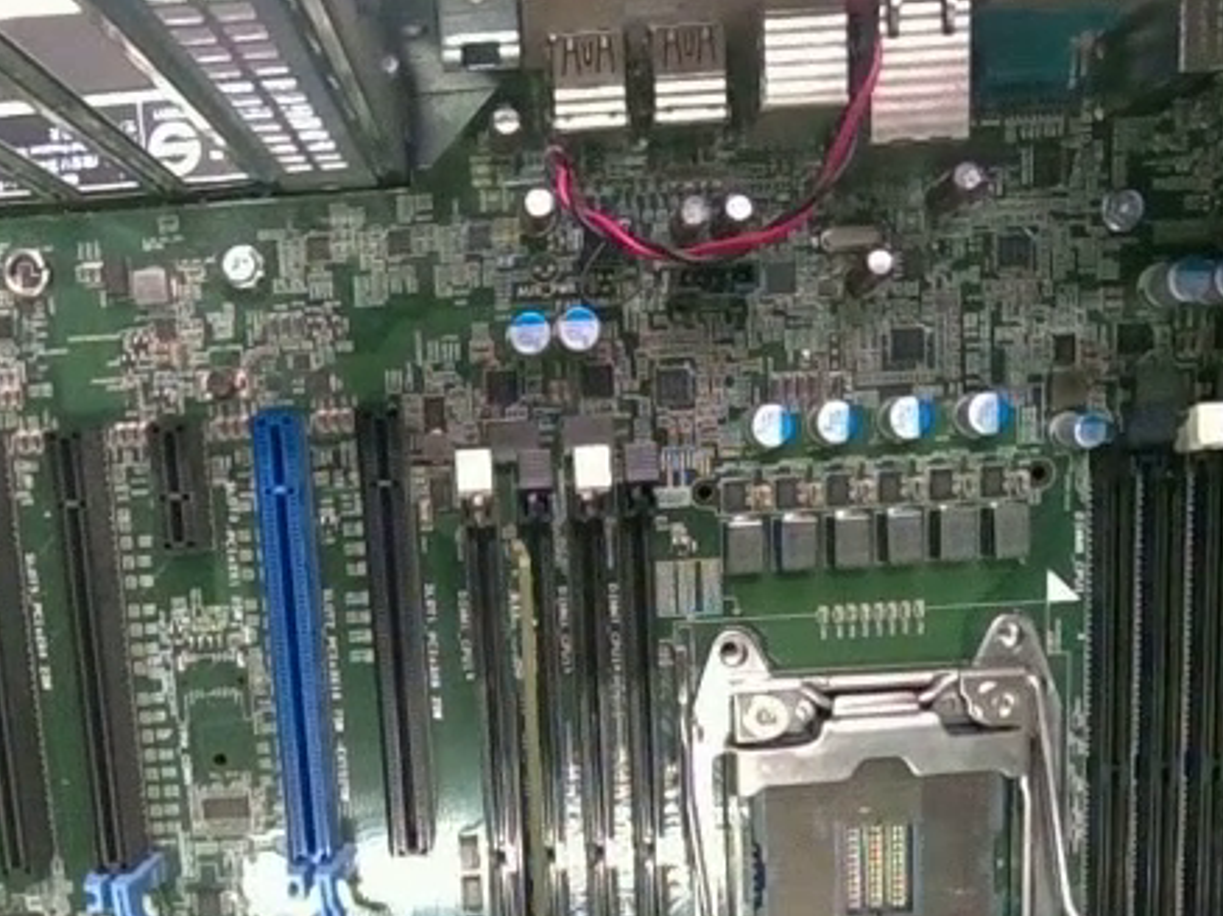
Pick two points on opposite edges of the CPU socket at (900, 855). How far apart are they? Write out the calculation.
Physical size ≈ 7.5 cm
Endpoints: (696, 866), (1064, 847)
Size in the image = sqrt((1064 - 696)^2 + (866 - 847)^2) = 368 px
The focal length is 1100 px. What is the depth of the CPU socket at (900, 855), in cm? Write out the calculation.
Distance from the camera = focal length * physical size / size in the image = 1100 * 7.5 / 368 = 22.4 cm
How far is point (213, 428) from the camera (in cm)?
22.1
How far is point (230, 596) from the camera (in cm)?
22.6
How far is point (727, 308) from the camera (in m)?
0.22
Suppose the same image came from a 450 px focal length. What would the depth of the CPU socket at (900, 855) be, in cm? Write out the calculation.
Distance from the camera = focal length * physical size / size in the image = 450 * 7.5 / 368 = 9.2 cm
